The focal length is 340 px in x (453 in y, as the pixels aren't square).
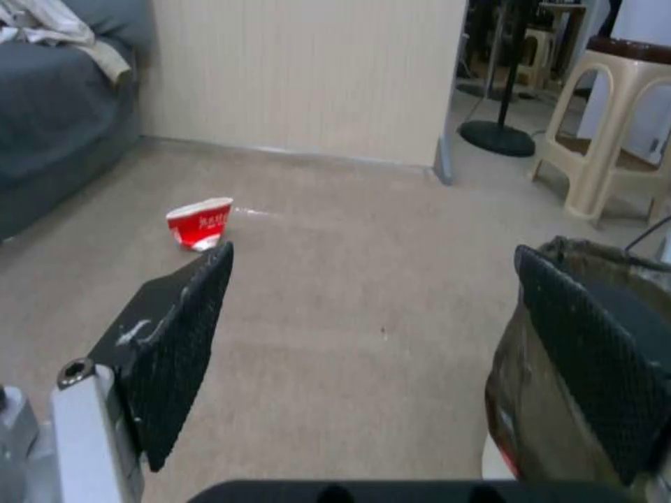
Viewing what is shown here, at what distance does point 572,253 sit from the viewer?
449 mm

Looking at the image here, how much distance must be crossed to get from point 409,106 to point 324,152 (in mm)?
352

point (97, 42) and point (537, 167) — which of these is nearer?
point (97, 42)

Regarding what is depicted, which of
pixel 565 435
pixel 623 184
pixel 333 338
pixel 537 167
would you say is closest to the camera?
pixel 565 435

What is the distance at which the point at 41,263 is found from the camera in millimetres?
694

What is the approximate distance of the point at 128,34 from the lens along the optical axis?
1.060 m

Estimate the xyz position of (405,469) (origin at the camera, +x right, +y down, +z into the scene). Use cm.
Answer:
(10.1, 22.9, 48.2)

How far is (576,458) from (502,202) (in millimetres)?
1028

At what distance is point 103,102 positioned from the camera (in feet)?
3.138

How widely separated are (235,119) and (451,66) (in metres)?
0.826

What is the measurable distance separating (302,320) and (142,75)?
3.295 ft

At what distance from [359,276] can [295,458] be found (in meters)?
0.405

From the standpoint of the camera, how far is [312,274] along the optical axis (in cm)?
79.8

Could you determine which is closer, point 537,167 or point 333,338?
point 333,338

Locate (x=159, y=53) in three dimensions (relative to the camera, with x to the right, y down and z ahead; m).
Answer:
(-0.620, -0.533, 1.187)

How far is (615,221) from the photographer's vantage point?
1241mm

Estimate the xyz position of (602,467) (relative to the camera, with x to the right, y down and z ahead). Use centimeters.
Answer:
(25.0, 14.9, 31.4)

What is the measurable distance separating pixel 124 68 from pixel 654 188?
1.795 metres

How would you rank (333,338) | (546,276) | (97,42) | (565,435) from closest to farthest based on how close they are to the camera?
(546,276) < (565,435) < (333,338) < (97,42)

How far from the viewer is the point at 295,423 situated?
1.675ft

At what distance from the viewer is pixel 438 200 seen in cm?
118.9

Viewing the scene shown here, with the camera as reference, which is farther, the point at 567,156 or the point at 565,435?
the point at 567,156

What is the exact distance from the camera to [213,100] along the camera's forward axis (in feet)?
4.119
